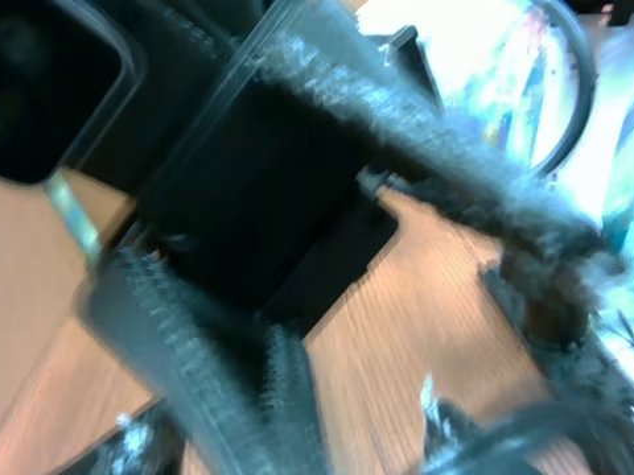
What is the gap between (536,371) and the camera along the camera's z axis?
0.47 m

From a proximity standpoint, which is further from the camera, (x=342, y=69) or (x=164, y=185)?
(x=164, y=185)

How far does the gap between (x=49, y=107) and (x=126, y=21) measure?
26 mm

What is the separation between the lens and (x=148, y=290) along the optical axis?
0.09 m

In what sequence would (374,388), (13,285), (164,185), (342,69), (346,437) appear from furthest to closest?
(13,285), (374,388), (346,437), (164,185), (342,69)

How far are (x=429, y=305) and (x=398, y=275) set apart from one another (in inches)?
2.98

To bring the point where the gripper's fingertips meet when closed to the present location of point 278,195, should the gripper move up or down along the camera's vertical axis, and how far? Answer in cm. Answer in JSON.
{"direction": "up", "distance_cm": 4.5}

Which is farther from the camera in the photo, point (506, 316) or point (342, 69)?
point (506, 316)

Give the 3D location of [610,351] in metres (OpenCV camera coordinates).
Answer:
(0.311, 0.121, 0.458)

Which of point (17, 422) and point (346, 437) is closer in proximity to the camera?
point (346, 437)

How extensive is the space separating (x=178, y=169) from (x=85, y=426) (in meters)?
0.59

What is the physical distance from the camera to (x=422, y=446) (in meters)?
0.44

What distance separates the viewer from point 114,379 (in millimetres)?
608

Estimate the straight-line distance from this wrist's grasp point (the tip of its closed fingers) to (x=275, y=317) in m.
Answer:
0.03

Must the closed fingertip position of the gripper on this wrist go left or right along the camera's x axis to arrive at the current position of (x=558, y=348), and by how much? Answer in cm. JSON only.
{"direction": "right", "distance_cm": 26.1}

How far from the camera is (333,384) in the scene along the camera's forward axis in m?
0.52

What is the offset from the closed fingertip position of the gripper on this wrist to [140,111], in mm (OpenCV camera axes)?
(-39, -64, 8)

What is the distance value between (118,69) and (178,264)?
1.88 inches

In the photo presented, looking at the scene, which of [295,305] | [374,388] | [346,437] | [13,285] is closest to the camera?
[295,305]

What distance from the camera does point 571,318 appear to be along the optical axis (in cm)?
47.2

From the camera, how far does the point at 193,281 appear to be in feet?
0.37

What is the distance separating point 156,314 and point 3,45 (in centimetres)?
6.1

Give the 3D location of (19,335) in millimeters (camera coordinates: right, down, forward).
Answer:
(-498, 164, 699)

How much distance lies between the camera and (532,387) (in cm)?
45.8

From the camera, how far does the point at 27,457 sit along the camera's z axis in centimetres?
53.8

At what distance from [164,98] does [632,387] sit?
1.652 ft

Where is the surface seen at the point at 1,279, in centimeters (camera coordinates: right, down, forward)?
(-52.5, 6.9, 69.6)
